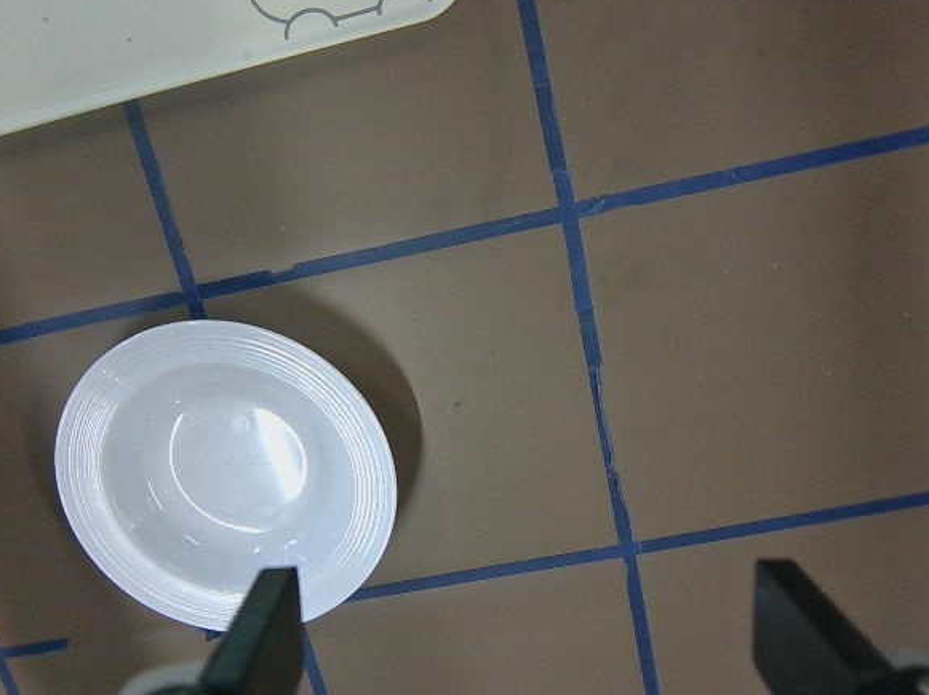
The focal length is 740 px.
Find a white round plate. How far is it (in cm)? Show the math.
Position in the image: (219, 456)
Opposite edges: (59, 491), (388, 455)
Size in pixels = sqrt((388 - 59)**2 + (491 - 455)**2) = 331 px
Real size ~ 21.9 cm
Depth = focal length * real size / size in pixels = 740 * 21.9 / 331 = 49.0 cm
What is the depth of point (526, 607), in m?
0.533
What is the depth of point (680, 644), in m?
0.536
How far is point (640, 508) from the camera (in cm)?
50.7
